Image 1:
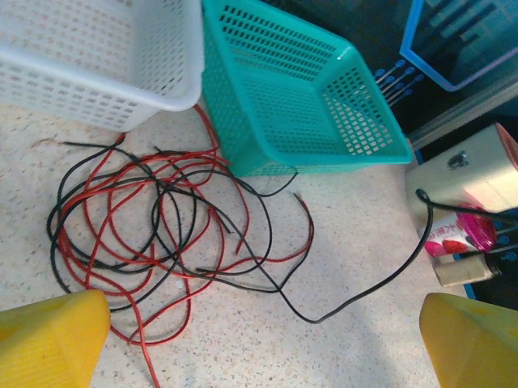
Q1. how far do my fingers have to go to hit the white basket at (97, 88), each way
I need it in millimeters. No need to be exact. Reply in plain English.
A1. For the tool tip to get to the white basket at (97, 88), move it 125 millimeters to the left, 37 millimeters up and 174 millimeters forward.

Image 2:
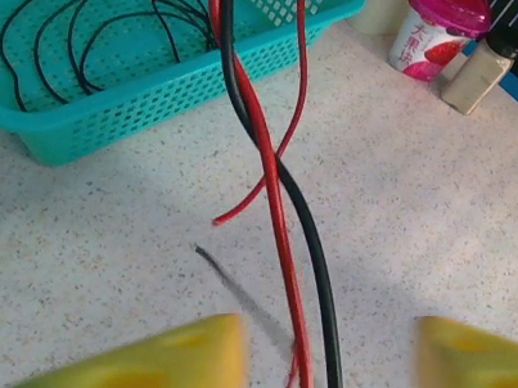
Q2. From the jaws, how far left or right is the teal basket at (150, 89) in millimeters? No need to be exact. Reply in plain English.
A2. Measured left/right from the fingertips, the teal basket at (150, 89) sits 121 millimeters to the left.

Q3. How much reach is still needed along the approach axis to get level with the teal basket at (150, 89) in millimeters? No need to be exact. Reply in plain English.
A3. Along where the gripper points, the separation between its tips and the teal basket at (150, 89) is 250 millimeters.

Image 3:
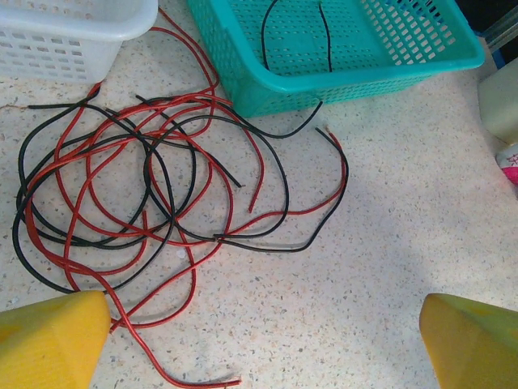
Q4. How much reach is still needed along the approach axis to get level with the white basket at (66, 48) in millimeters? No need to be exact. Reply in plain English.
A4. Looking down the gripper's axis, the fingertips are behind the white basket at (66, 48) by 174 millimeters.

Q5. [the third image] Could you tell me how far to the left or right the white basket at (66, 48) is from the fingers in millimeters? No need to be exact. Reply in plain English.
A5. With respect to the gripper tips, the lateral displacement of the white basket at (66, 48) is 141 millimeters to the left.

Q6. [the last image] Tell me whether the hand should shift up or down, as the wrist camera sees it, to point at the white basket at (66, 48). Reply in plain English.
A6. In the wrist camera frame, the gripper points at the white basket at (66, 48) by going up.

